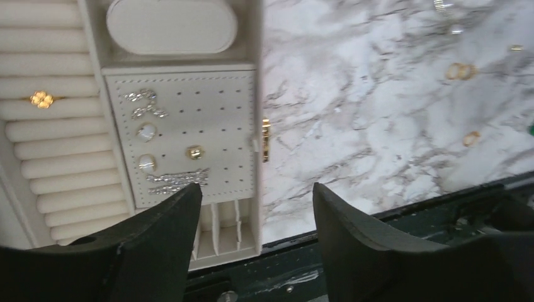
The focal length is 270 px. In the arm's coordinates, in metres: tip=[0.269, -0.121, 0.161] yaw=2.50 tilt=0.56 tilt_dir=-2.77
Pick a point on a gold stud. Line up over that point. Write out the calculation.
Gold stud: at (194, 151)
Spot straight below the gripper: (230, 145)
Error right in the image ≈ -0.026 m
Error up in the image ≈ -0.003 m
Image right, in the arm's axes = (cos(yaw), sin(yaw)) = (cos(2.50), sin(2.50)) = (-0.801, 0.598)
Image up, in the arm's axes = (-sin(yaw), cos(yaw)) = (-0.598, -0.801)
Move = error right * image right + error up * image up = -0.026 * (-0.801, 0.598) + (-0.003) * (-0.598, -0.801) = (0.023, -0.013) m
New position = tip + move = (0.269, -0.121) + (0.023, -0.013) = (0.292, -0.134) m
Length of the move = sqrt(0.023^2 + (-0.013)^2) = 0.026 m
Lined up before the move (within 0.02 m)? 0.026 >= 0.02, so no
